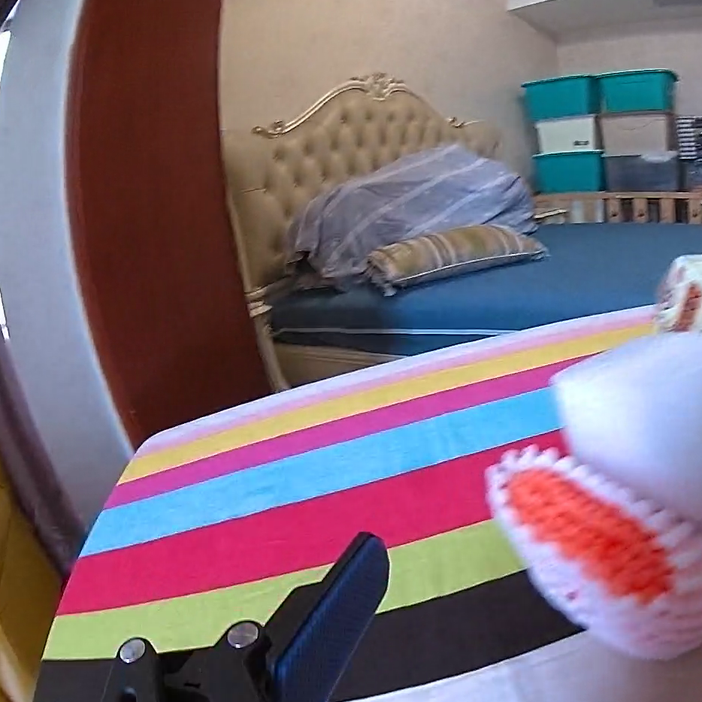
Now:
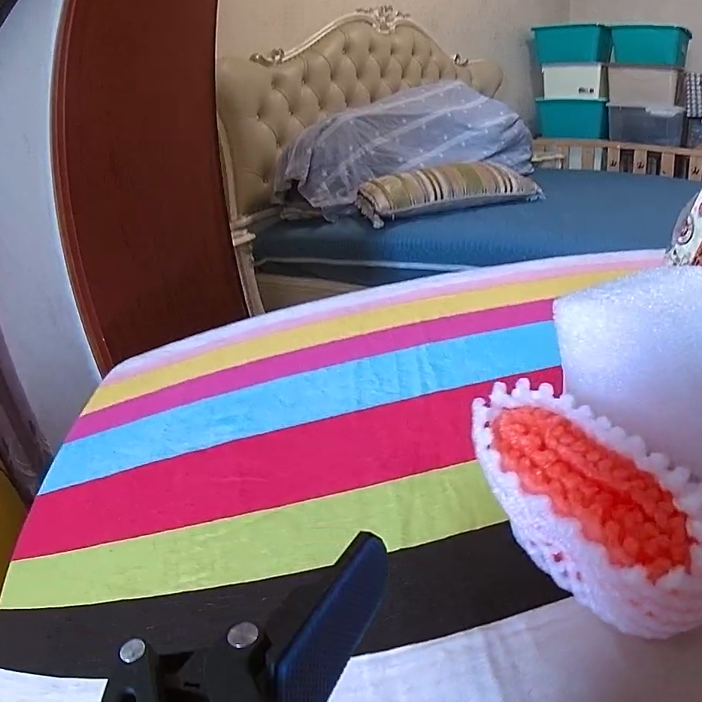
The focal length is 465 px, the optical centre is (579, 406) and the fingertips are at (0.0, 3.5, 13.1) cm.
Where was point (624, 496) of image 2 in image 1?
[616, 538]
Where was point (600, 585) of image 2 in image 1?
[606, 615]
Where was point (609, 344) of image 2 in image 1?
[600, 412]
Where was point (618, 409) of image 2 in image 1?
[610, 466]
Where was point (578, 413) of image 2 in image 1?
[576, 472]
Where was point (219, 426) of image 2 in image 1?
[257, 495]
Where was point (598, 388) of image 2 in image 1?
[593, 450]
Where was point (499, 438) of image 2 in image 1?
[512, 497]
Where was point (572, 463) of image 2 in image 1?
[573, 514]
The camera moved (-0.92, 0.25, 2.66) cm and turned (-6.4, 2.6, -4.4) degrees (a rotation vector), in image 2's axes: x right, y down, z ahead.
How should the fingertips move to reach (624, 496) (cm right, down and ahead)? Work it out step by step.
Match in image 1: (616, 538)
Lens distortion: small
Without the rotation = (616, 538) rotated by (6.4, -2.6, 4.4) degrees = (586, 485)
Disparity in x = 586 - 624 = -38 px
Pixels from centre = 586 - 579 = 7 px
Depth = (focal length × move right - pixels from centre × move ahead) / disparity = (465 × (-0.92) - 7 × 2.66) / (-38) = (-427.8 - 18.62) / (-38) = -446.42 / (-38) = 11.7 cm
Right of the camera = (x - centre x) × depth / focal length = (624 - 579) × 11.7 / 465 = 1.1 cm
Down from the camera = (y - centre y) × depth / focal length = (496 - 406) × 11.7 / 465 = 2.3 cm
Offset = (right, down, depth) - fingertips = (1.1, 2.3, 11.7) - (0.0, 3.5, 13.1) = (1.1, -1.2, -1.4) cm
Would closing now pinch that exact spot? maybe
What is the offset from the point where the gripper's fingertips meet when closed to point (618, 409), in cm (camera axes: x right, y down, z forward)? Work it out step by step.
Match in image 1: (610, 466)
Lens distortion: small
Without the rotation = (610, 466) rotated by (6.4, -2.6, 4.4) degrees = (586, 415)
Disparity in x = 586 - 618 = -32 px
Pixels from centre = 586 - 579 = 7 px
Depth = (focal length × move right - pixels from centre × move ahead) / disparity = (465 × (-0.92) - 7 × 2.66) / (-32) = (-427.8 - 18.62) / (-32) = -446.42 / (-32) = 14.0 cm
Right of the camera = (x - centre x) × depth / focal length = (618 - 579) × 14.0 / 465 = 1.2 cm
Down from the camera = (y - centre y) × depth / focal length = (409 - 406) × 14.0 / 465 = 0.1 cm
Offset = (right, down, depth) - fingertips = (1.2, 0.1, 14.0) - (0.0, 3.5, 13.1) = (1.2, -3.4, 0.9) cm
Would closing now pinch that exact spot? no
